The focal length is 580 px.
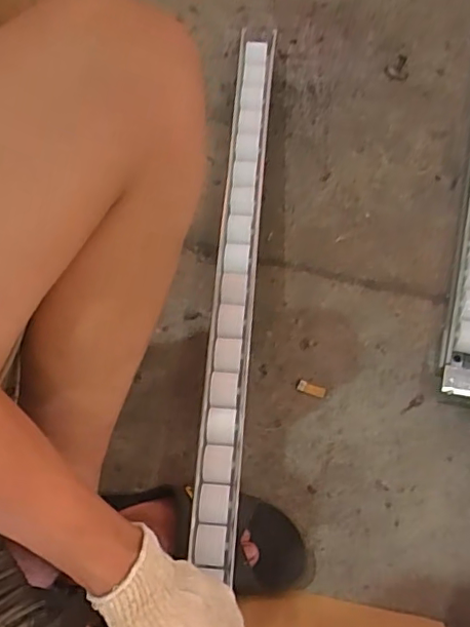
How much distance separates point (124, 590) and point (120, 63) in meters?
0.303

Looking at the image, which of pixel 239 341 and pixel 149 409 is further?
pixel 149 409

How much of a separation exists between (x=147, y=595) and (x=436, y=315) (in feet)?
1.550

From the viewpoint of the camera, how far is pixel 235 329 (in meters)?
0.574

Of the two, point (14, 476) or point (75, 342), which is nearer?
point (14, 476)

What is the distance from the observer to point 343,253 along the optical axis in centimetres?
71.1

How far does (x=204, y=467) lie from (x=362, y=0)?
0.686 metres

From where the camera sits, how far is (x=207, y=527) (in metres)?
0.483

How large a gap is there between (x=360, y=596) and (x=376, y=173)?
501 mm

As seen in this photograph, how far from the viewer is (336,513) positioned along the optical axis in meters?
0.598

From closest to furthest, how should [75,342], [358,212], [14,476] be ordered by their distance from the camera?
1. [14,476]
2. [75,342]
3. [358,212]

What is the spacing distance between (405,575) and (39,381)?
1.403 ft

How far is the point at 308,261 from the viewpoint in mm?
704

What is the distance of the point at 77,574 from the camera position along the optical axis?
347mm

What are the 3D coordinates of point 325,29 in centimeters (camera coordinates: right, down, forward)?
(12.0, -37.0, 83.2)

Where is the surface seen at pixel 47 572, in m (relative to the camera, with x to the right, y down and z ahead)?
(-0.167, 0.231, 0.488)

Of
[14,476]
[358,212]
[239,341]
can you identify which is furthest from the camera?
[358,212]

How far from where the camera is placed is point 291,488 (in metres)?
0.605

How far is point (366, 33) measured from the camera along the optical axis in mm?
835

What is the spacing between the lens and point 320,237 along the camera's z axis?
715 mm

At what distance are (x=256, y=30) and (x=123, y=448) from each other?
1.855 feet

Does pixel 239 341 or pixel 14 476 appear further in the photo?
pixel 239 341

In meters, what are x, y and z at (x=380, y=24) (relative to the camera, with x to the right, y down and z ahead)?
(0.195, -0.382, 0.848)
